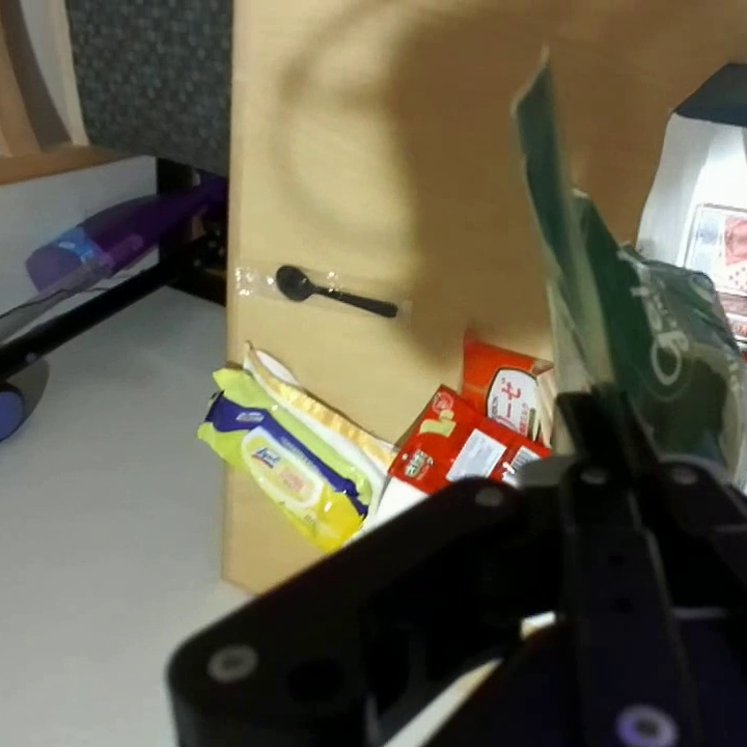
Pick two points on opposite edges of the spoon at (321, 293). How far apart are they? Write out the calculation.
Actual span ~ 12.8 cm
Edge pixels: (275, 276), (388, 318)
Span in the image = sqrt((388 - 275)**2 + (318 - 276)**2) = 121 px
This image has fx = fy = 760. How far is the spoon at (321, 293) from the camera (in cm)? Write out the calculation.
Distance = focal length * actual span / span in the image = 760 * 12.8 / 121 = 80.4 cm
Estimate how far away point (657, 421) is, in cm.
16.7
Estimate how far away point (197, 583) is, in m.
1.030
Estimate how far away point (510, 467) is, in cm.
72.2
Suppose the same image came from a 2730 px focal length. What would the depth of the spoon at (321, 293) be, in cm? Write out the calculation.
Distance = focal length * actual span / span in the image = 2730 * 12.8 / 121 = 288.8 cm
